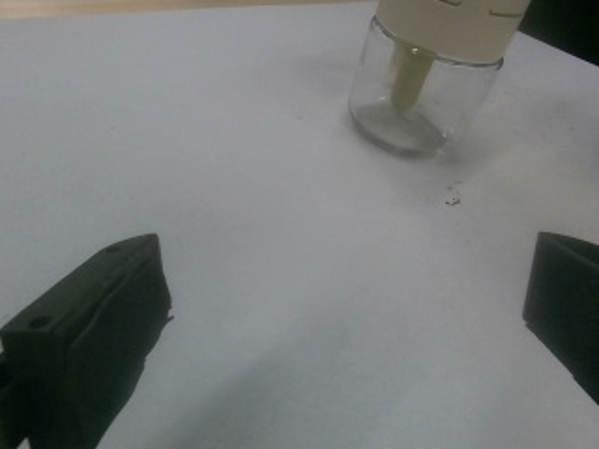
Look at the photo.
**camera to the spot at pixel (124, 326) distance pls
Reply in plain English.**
The camera sees the spot at pixel (124, 326) at a depth of 2.9 inches.

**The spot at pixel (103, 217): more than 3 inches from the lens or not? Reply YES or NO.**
YES

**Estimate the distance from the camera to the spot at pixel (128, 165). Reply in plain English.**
The distance from the camera to the spot at pixel (128, 165) is 8.4 inches.

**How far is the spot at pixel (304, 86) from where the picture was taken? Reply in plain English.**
Along the camera's viewing axis, the spot at pixel (304, 86) is 12.4 inches out.

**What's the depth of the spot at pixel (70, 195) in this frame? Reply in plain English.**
Looking through the camera, the spot at pixel (70, 195) is about 7.5 inches away.

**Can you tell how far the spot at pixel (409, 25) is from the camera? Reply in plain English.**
The spot at pixel (409, 25) has a depth from the camera of 8.5 inches.

